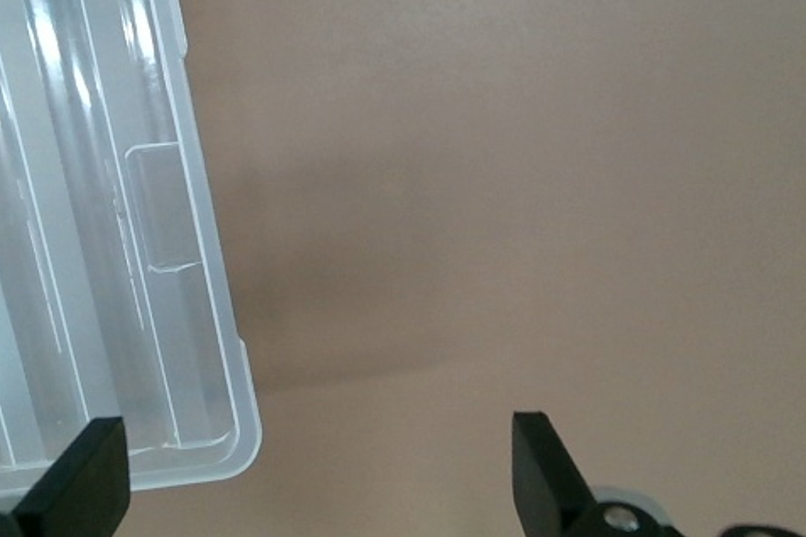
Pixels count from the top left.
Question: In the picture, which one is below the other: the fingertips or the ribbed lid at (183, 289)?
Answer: The fingertips appear below the ribbed lid at (183, 289) in the picture.

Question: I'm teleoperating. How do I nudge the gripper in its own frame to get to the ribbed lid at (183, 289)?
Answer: Move the gripper 4.2 in to the left, 1.5 in down and 10.6 in forward.

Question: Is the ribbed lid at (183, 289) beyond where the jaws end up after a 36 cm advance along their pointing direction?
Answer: No

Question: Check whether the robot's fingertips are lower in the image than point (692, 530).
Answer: No.

